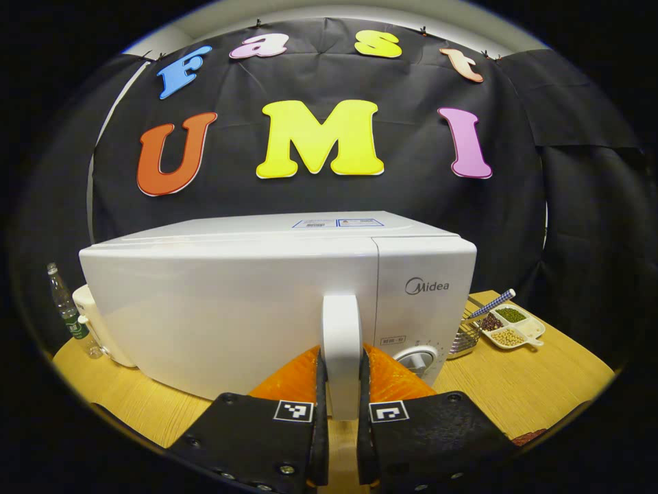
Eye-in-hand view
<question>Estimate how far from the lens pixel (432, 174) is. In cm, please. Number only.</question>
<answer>54</answer>
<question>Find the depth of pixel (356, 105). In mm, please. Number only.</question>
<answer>520</answer>
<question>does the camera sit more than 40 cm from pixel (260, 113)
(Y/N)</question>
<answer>Y</answer>
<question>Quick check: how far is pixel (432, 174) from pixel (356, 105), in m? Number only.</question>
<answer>0.33</answer>
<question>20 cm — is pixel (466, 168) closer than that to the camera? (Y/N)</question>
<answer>N</answer>
